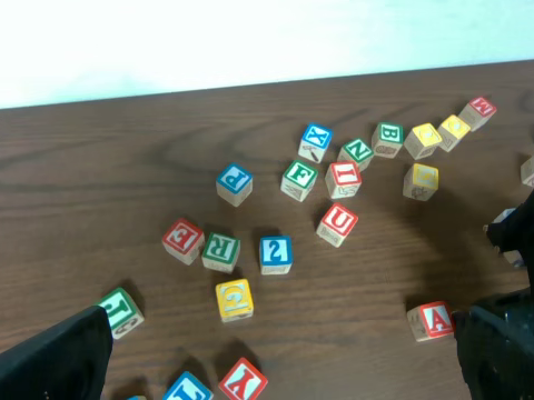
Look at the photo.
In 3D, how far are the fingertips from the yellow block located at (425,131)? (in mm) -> 413
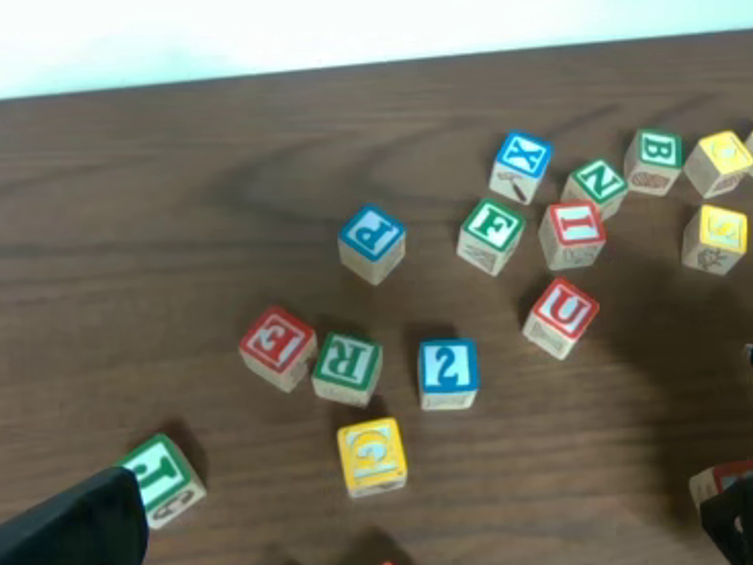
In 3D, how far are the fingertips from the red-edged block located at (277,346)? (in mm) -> 272
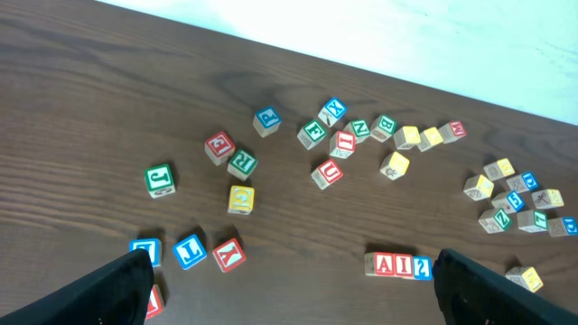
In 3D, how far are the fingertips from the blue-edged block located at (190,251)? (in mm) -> 281
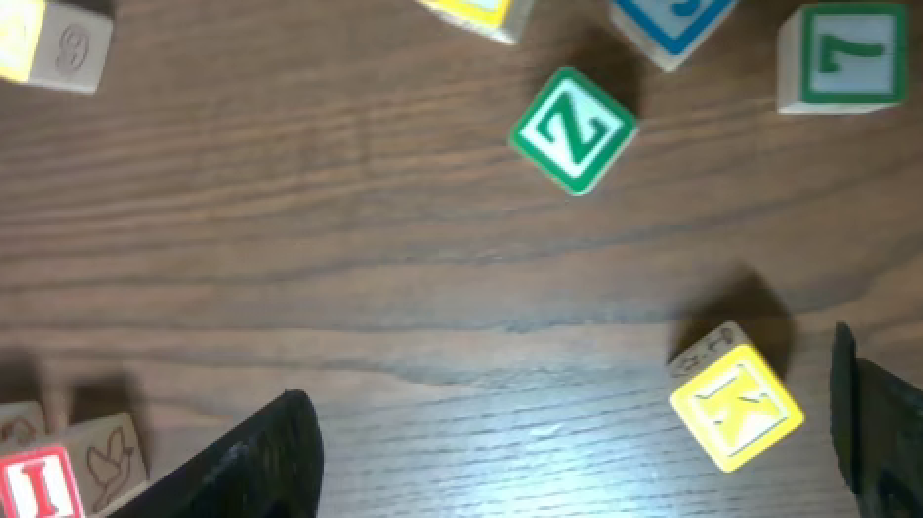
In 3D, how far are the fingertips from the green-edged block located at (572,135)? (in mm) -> 116
